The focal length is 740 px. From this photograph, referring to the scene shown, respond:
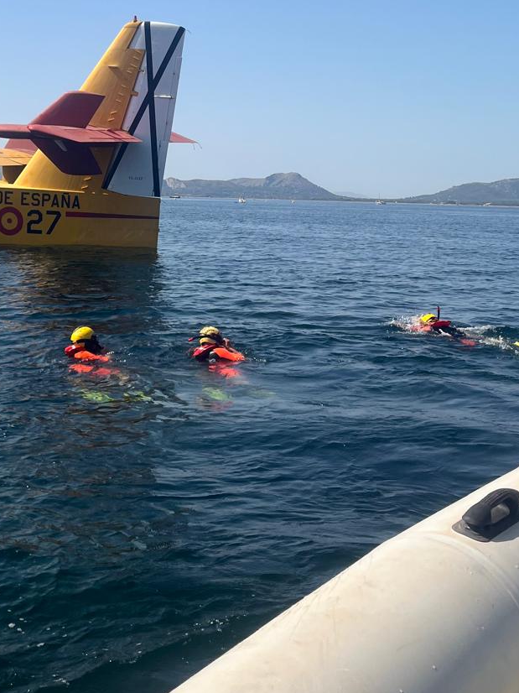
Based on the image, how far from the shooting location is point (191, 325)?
60.5 feet

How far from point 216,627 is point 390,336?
42.1ft

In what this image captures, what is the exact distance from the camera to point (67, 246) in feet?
98.5

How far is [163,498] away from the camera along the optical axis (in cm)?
874

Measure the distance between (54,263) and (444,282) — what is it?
1584 centimetres

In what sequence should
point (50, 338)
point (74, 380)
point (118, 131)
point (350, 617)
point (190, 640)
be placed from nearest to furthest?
1. point (350, 617)
2. point (190, 640)
3. point (74, 380)
4. point (50, 338)
5. point (118, 131)

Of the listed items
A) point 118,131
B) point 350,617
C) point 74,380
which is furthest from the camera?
point 118,131

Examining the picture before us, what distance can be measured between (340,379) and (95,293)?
33.2 feet

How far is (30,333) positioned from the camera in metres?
16.4

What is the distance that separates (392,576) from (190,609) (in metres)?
3.14

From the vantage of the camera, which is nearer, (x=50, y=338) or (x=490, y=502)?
(x=490, y=502)

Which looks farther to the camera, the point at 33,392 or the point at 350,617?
the point at 33,392

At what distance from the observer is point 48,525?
7937mm

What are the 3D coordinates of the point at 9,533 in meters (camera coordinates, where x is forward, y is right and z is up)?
(7.70, -2.55, -1.86)

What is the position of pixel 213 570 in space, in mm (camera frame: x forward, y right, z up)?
(7206, -448, -2019)

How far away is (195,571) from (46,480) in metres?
2.71

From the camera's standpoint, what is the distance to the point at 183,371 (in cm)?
1412

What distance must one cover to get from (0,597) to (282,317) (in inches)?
571

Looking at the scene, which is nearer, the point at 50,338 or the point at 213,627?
the point at 213,627

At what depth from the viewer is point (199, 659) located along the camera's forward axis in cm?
592

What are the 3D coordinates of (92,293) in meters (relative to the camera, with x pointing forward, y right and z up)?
(21.73, -4.98, 1.60)

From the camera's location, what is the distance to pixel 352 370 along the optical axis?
15.0m

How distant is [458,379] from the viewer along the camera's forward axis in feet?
48.3
